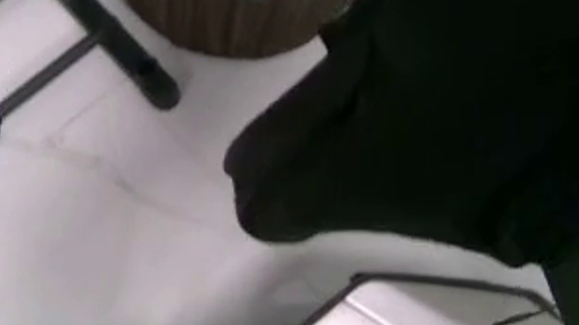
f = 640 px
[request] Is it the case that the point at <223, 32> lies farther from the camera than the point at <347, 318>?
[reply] yep
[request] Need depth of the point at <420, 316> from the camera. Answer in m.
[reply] 0.545 meters
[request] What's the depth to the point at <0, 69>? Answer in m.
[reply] 0.790 meters
